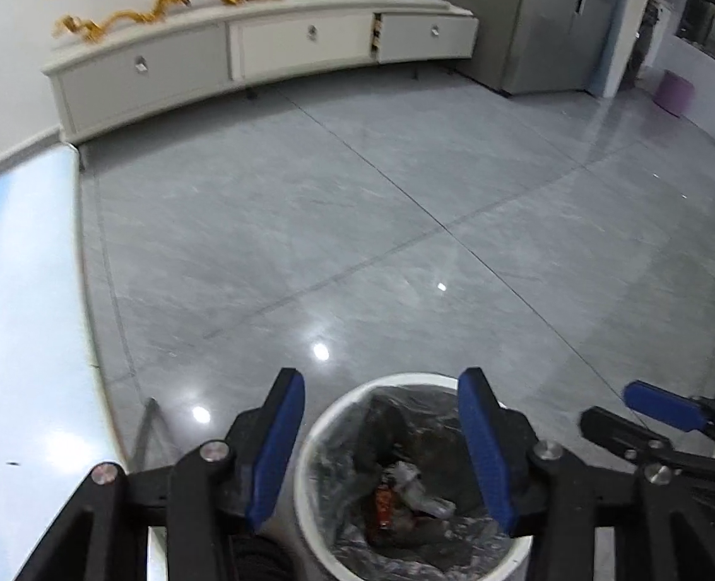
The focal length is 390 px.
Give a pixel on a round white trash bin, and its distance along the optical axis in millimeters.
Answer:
[319, 547], 280 millimeters

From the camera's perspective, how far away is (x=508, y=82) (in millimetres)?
1548

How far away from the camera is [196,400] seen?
0.62m

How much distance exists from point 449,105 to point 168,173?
114.3cm

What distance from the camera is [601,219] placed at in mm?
1053

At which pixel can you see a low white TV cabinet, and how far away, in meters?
(261, 52), 1.157 meters

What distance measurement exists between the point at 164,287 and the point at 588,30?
7.631 feet

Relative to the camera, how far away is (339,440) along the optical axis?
13.86 inches

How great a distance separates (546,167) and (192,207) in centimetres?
116.8

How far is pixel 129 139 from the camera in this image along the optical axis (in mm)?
1168

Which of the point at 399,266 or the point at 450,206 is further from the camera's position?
the point at 450,206

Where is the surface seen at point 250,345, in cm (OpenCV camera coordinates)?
(-20.1, 10.3, 70.5)

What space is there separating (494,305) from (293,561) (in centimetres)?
63.8

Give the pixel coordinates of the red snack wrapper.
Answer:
(384,503)

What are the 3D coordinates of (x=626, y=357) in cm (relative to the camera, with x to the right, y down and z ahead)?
(61.4, 16.3, 72.6)

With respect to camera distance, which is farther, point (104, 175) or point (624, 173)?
point (624, 173)

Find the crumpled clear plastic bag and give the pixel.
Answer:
(428, 503)

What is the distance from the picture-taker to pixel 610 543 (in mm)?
470

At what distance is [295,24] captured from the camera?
44.89 inches

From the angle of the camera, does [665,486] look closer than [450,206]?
Yes

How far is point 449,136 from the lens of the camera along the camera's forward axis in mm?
1280
